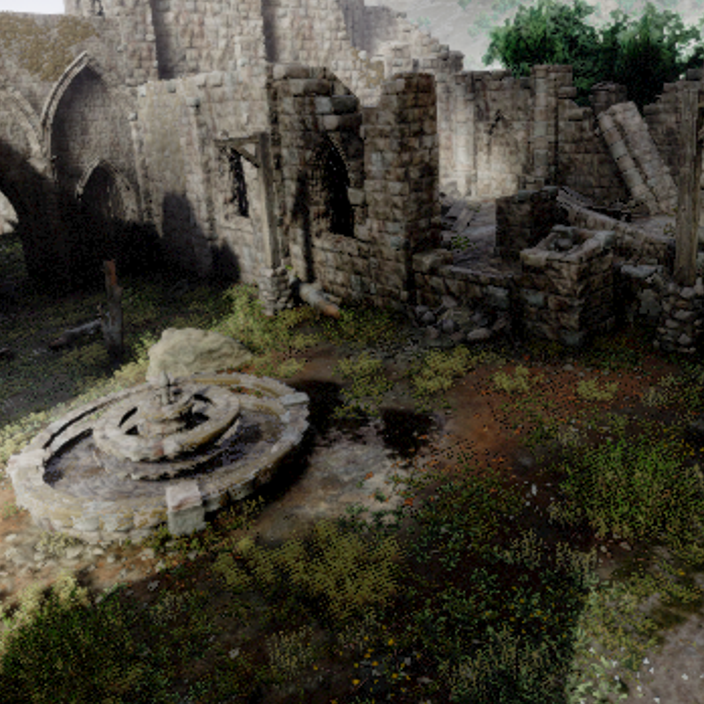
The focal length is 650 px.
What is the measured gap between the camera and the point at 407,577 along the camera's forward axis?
751 centimetres

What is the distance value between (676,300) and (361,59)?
2489cm

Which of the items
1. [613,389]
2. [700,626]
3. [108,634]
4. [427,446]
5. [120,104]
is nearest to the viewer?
[700,626]

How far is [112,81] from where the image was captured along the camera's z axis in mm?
24294

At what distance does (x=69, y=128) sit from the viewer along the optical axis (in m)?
23.9

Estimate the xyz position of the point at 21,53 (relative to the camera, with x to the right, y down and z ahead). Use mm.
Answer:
(-11498, -10477, 21927)

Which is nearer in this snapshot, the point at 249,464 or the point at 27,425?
the point at 249,464

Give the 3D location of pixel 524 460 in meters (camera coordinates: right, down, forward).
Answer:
(2.45, 1.45, 9.29)

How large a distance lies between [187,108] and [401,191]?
35.0ft

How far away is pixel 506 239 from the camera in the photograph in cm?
1898

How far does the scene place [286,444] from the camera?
31.4 ft

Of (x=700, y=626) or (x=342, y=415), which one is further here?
(x=342, y=415)

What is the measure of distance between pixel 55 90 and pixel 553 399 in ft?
69.7

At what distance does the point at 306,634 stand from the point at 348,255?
1188 cm

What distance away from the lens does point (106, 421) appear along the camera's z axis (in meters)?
10.1

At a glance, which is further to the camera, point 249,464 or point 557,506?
point 249,464

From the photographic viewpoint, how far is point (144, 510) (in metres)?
8.43

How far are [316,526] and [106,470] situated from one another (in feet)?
11.2

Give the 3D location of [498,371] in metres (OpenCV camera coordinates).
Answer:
(2.71, 0.28, 11.91)

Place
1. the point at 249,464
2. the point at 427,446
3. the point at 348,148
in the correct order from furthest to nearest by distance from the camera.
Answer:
the point at 348,148, the point at 427,446, the point at 249,464

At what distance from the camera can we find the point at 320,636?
693 cm

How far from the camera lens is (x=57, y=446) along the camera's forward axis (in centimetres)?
1039

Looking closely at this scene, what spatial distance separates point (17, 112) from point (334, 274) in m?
13.6
